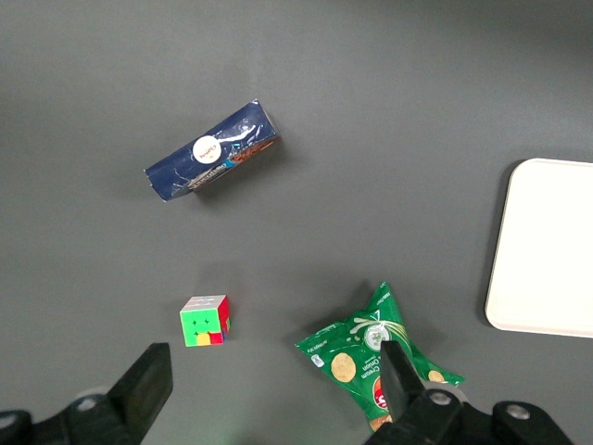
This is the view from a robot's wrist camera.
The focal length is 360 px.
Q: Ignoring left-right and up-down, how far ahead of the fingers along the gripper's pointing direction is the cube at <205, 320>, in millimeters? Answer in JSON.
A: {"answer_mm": 280}
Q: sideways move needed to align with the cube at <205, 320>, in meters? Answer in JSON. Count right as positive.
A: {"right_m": -0.106}
